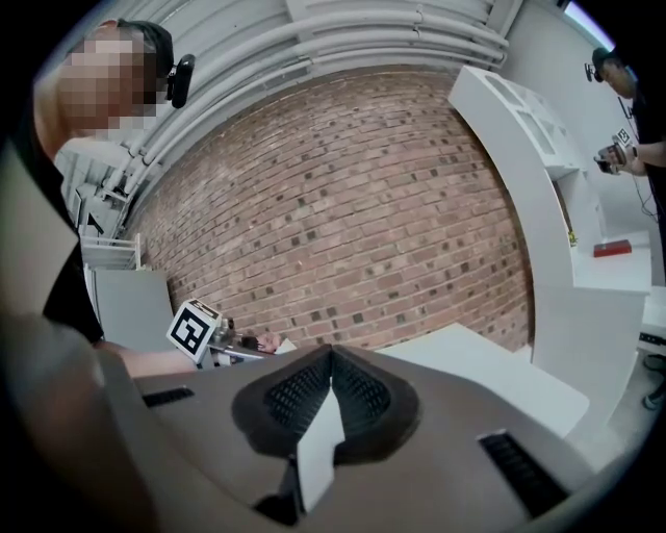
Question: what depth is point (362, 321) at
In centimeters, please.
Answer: 65.0 cm

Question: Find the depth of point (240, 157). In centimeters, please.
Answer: 75.7 cm

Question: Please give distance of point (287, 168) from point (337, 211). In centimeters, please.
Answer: 36.7 cm

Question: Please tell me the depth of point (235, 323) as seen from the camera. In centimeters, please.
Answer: 73.6 cm

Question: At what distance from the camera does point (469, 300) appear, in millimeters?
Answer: 586 mm

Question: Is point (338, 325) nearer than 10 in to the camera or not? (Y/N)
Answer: N

